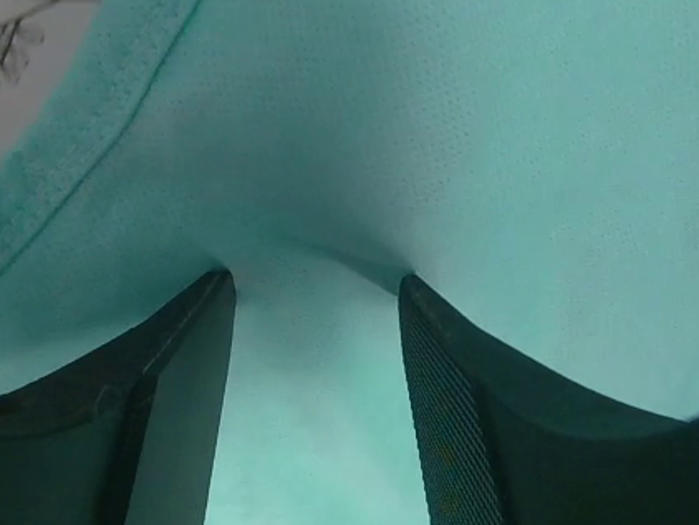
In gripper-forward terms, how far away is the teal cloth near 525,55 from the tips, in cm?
~2.6 cm.
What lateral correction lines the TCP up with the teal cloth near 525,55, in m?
0.044 m to the right.
